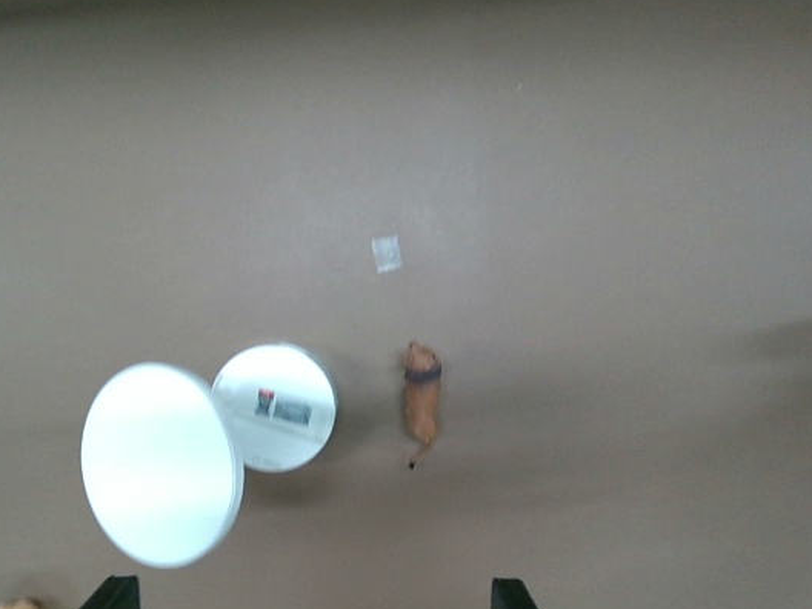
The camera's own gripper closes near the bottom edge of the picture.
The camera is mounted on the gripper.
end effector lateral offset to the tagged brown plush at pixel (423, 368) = Right: 2.6 inches.
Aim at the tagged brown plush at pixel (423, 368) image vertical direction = Up.
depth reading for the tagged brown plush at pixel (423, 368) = 19.7 inches.
